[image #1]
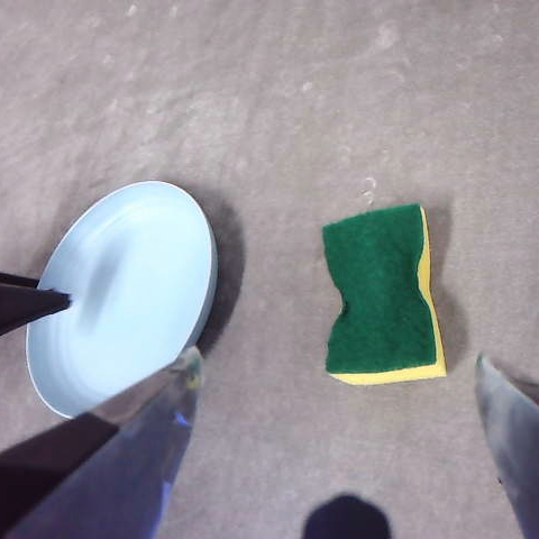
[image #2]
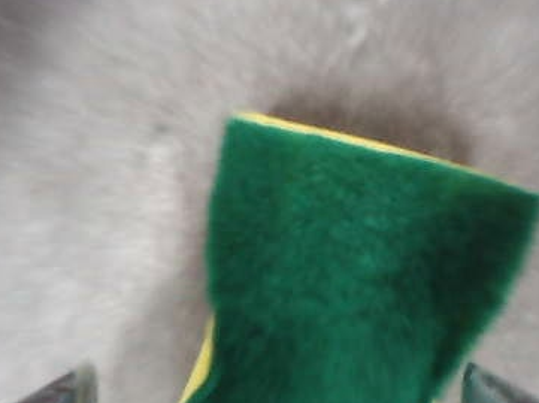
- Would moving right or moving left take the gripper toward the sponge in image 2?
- Right.
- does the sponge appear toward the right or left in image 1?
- Right.
